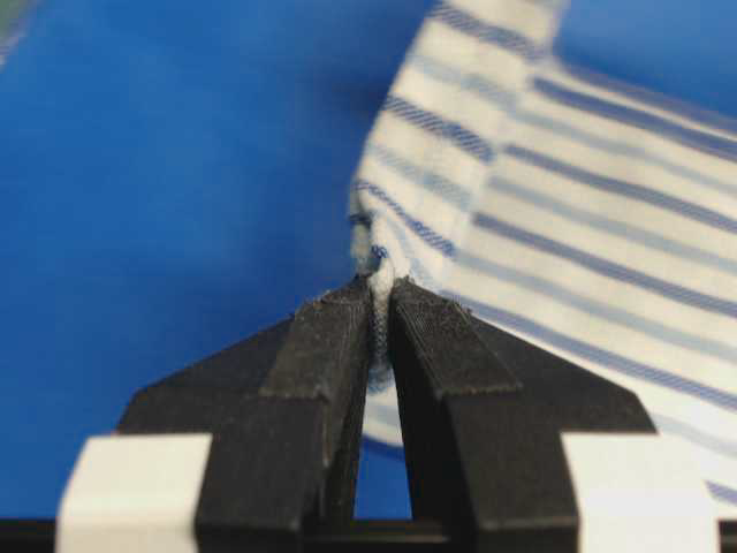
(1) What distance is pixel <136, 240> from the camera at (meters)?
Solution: roughly 0.242 m
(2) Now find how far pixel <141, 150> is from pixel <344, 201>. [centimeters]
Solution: roughly 7.7 cm
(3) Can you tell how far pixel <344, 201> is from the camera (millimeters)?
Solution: roughly 240 mm
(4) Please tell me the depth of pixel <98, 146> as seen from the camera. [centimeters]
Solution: roughly 25.8 cm
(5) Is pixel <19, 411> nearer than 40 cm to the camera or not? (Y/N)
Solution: Y
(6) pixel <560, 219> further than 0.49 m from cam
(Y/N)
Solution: N
